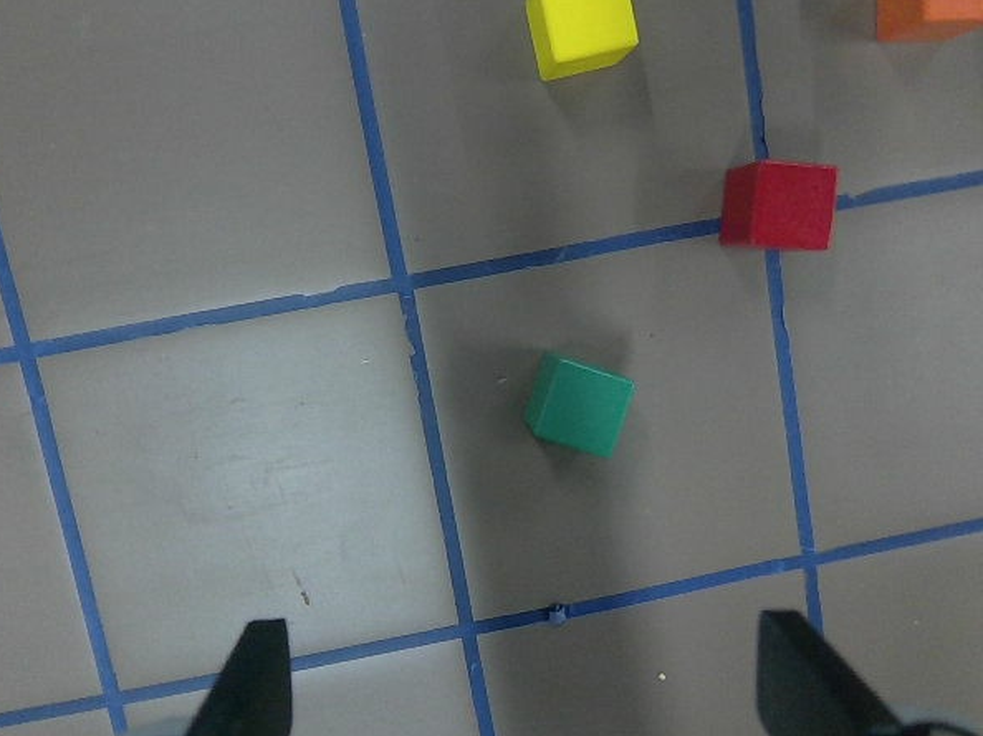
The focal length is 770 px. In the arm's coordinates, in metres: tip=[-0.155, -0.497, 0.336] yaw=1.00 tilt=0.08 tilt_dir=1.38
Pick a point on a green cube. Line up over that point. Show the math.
Green cube: at (580, 402)
Where the gripper would land: (444, 401)
Gap right in the image ≈ 0.078 m
Gap up in the image ≈ 0.005 m
Image right, in the arm's axes = (cos(yaw), sin(yaw)) = (cos(1.00), sin(1.00)) = (0.540, 0.841)
Image up, in the arm's axes = (-sin(yaw), cos(yaw)) = (-0.841, 0.540)
Move = gap right * image right + gap up * image up = 0.078 * (0.540, 0.841) + 0.005 * (-0.841, 0.540) = (0.038, 0.068) m
Goal = tip + move = (-0.155, -0.497) + (0.038, 0.068) = (-0.117, -0.429) m
Length of the move = sqrt(0.038^2 + 0.068^2) = 0.078 m
Lined up to begin with (within 0.02 m)? 0.078 >= 0.02, so no
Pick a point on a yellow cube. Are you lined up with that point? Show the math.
Yellow cube: at (580, 10)
Where the gripper would land: (444, 401)
Gap right in the image ≈ 0.077 m
Gap up in the image ≈ 0.226 m
Image right, in the arm's axes = (cos(yaw), sin(yaw)) = (cos(1.00), sin(1.00)) = (0.540, 0.841)
Image up, in the arm's axes = (-sin(yaw), cos(yaw)) = (-0.841, 0.540)
Move = gap right * image right + gap up * image up = 0.077 * (0.540, 0.841) + 0.226 * (-0.841, 0.540) = (-0.148, 0.187) m
Goal = tip + move = (-0.155, -0.497) + (-0.148, 0.187) = (-0.303, -0.310) m
Length of the move = sqrt((-0.148)^2 + 0.187^2) = 0.238 m
Lined up (within 0.02 m)? 0.238 >= 0.02, so no
